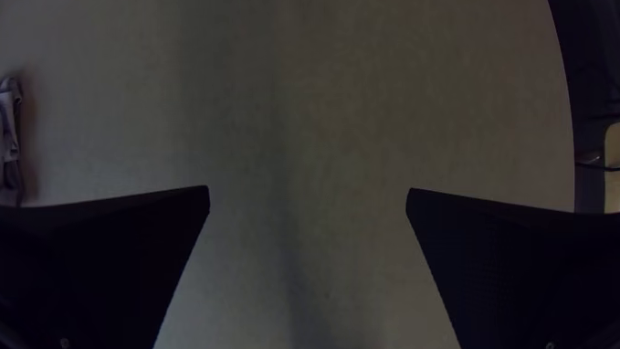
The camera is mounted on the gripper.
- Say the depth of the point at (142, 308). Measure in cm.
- 7.0 cm
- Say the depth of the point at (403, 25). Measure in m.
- 0.262 m
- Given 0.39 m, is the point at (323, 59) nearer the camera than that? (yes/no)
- yes
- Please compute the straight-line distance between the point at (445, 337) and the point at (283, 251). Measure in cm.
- 20.5 cm
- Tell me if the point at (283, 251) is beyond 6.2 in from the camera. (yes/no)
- yes
